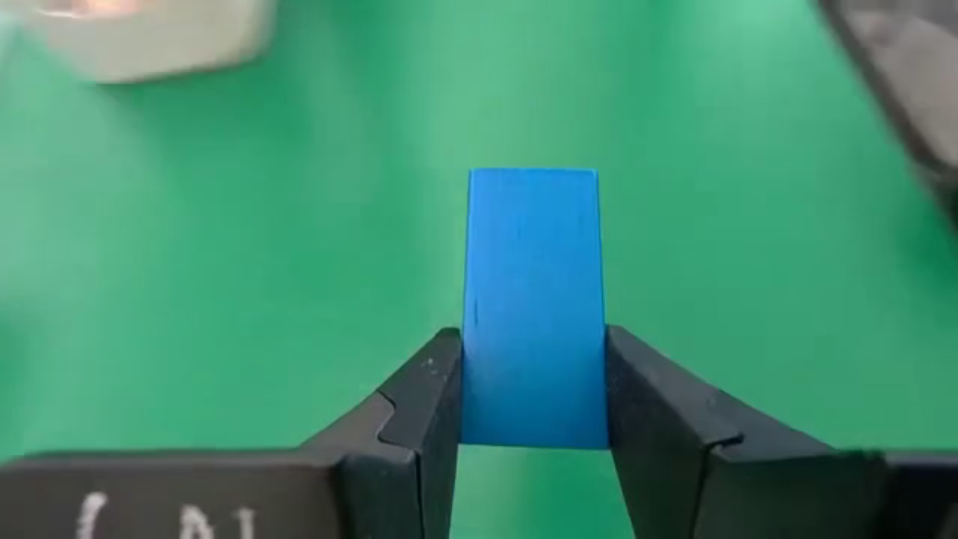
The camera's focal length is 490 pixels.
Q: length the blue block please
A) 0.01 metres
B) 0.03 metres
C) 0.06 metres
D) 0.02 metres
A: C
Q: Give me the width of the blue block, please. Round it.
A: 0.03 metres.
